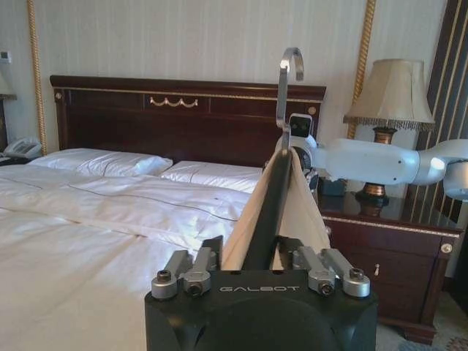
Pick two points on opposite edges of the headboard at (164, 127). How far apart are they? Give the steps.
True size ≈ 52.0 cm
Edges: (163, 156), (166, 80)
Size in the image = √((166 - 163)² + (156 - 80)²) = 76 px
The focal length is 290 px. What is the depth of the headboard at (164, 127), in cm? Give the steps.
Depth = focal length × true size / size in the image = 290 × 52.0 / 76 = 198.4 cm
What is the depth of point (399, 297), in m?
1.39
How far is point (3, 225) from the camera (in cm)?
93.9
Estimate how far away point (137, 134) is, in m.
2.07
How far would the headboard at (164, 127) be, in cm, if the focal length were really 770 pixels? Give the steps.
Depth = focal length × true size / size in the image = 770 × 52.0 / 76 = 526.8 cm
